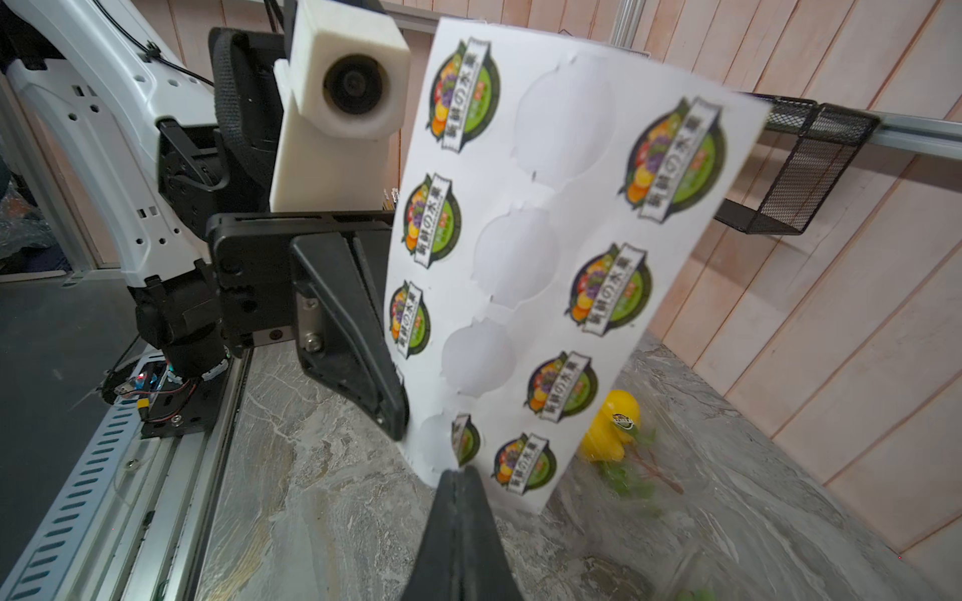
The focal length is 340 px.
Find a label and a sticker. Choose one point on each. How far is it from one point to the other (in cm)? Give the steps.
Label: pixel (703, 113), depth ≈ 5.6 cm
Sticker: pixel (676, 161), depth ≈ 6.0 cm
Gap across the image ≈ 0.6 cm
Depth gap = 6.0 − 5.6 = 0.4 cm
Total distance = √(gap across the image² + depth gap²) = √(0.6² + 0.4²) = 0.7 cm
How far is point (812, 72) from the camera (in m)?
0.445
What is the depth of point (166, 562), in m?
0.300
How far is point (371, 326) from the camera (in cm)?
12.0
